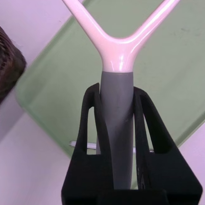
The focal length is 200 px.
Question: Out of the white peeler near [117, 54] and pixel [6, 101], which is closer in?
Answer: the white peeler near [117, 54]

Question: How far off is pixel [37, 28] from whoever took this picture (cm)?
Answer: 36.9 centimeters

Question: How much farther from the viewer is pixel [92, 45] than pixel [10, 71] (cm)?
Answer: 6.7 centimeters

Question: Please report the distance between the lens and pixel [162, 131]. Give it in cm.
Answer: 7.3 centimeters

